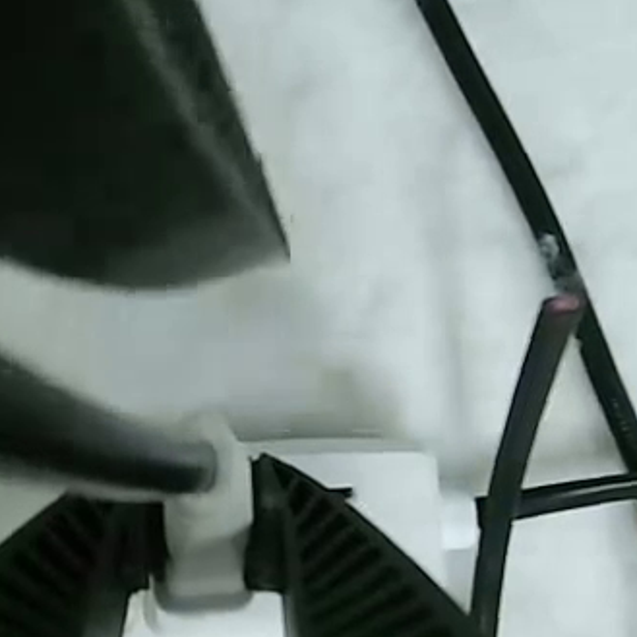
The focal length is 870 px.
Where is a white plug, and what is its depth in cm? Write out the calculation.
Pixel: (202, 566)
Endpoints: (163, 512), (252, 514)
Size in the image = sqrt((252 - 163)**2 + (514 - 512)**2) = 89 px
Actual size ~ 1.3 cm
Depth = focal length * actual size / size in the image = 870 * 1.3 / 89 = 12.7 cm
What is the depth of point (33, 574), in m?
0.103
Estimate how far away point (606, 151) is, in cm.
13.6
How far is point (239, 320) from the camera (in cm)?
13.4
